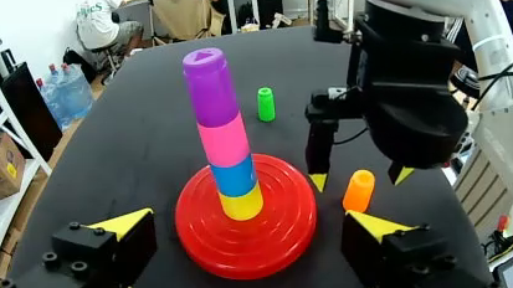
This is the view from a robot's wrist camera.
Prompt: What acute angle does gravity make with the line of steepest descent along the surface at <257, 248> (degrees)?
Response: About 88°.

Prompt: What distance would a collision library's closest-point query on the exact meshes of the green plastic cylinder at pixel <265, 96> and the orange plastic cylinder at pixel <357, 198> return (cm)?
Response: About 19.5 cm.

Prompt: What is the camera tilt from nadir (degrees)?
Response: About 46°.

